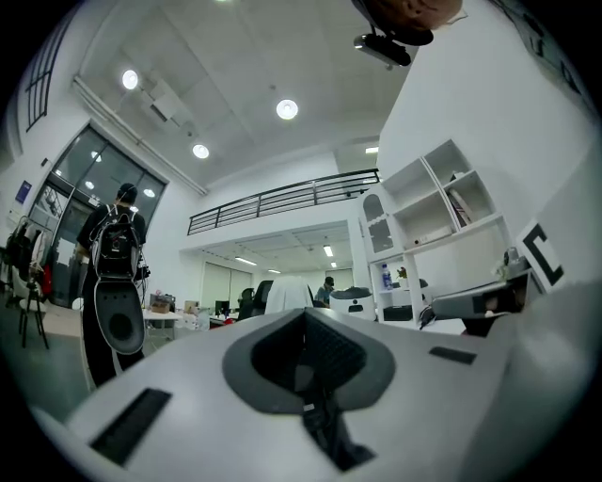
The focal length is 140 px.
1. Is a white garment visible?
Yes.
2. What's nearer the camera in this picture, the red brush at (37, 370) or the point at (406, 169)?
No red brush visible.
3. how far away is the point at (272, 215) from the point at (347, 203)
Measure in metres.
1.68 m.
